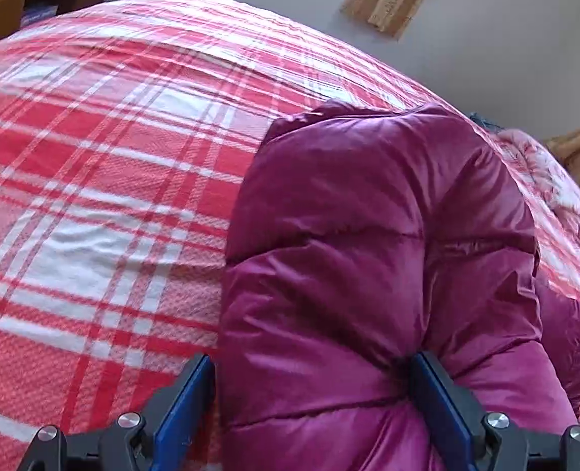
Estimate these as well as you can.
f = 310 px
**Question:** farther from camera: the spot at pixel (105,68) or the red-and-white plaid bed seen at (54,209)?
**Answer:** The spot at pixel (105,68).

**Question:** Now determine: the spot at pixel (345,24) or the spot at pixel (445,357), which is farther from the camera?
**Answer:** The spot at pixel (345,24).

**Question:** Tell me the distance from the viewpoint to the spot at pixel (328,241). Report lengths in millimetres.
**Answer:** About 104 mm.

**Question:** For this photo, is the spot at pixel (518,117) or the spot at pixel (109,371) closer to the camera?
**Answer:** The spot at pixel (109,371).

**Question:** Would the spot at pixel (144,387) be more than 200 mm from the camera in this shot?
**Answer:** No.

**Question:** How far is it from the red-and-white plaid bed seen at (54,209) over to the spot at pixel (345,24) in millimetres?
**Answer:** About 2019 mm.

